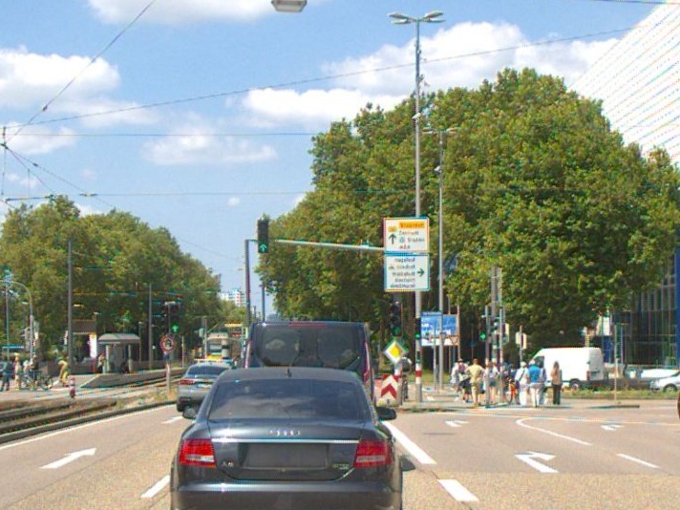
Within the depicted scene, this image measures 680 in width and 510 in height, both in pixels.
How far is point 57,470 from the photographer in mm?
21080

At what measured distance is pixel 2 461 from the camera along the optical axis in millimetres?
22891

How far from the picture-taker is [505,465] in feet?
75.1

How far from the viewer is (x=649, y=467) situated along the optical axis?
22.6m

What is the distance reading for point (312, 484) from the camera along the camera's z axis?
11.3 meters

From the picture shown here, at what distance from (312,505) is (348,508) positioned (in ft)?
0.91

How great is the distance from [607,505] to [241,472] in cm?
640

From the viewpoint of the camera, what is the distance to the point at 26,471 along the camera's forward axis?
2103 cm

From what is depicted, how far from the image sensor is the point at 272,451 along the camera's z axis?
11459mm

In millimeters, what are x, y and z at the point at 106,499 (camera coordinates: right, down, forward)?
(-2530, 2522, 16594)

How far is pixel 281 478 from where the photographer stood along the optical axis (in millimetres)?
11355

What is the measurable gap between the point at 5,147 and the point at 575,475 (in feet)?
72.4

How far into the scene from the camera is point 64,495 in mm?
17202

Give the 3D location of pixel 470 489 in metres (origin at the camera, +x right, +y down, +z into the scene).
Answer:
(1.56, 2.67, 18.31)

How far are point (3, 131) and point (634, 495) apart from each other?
25.4 metres

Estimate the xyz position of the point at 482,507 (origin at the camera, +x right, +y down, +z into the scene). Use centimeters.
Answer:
(150, 253, 1607)

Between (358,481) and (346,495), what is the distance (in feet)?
0.47
